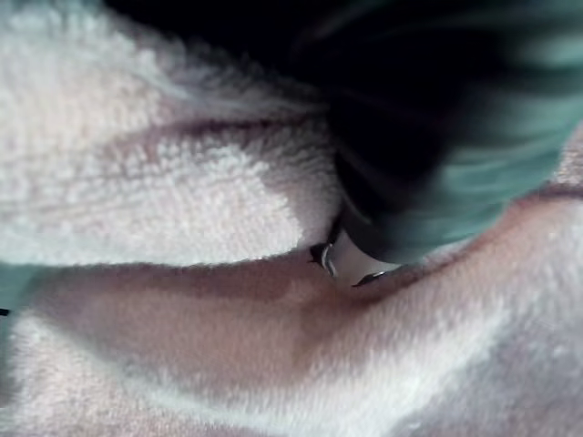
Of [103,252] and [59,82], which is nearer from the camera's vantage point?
[59,82]

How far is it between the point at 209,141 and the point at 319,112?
3.1 centimetres

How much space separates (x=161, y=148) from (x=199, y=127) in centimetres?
1.1

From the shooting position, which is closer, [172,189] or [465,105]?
[465,105]

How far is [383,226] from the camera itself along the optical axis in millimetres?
77

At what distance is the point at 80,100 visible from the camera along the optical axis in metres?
0.06

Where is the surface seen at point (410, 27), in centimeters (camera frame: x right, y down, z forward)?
(1.8, -3.3, 4.6)

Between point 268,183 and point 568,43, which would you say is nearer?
point 568,43

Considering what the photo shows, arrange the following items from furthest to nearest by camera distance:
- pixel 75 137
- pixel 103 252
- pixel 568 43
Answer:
1. pixel 103 252
2. pixel 75 137
3. pixel 568 43

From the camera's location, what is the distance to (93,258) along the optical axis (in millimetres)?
86

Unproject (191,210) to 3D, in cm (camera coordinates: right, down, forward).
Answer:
(-3.1, -0.5, 8.0)

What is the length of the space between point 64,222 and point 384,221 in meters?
0.08

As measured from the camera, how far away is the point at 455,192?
0.199 ft

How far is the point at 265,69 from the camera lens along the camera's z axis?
0.213 feet

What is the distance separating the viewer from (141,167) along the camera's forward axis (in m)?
0.07

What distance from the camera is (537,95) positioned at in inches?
1.67

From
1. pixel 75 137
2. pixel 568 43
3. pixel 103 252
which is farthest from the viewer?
pixel 103 252

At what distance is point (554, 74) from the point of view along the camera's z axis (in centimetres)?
4.1

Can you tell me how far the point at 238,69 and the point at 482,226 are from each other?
7.5cm

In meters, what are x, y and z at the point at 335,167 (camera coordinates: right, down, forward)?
(0.011, -0.018, 0.083)

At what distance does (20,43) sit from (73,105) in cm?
1.3

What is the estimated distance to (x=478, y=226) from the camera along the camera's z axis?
0.247 ft

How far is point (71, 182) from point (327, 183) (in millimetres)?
67
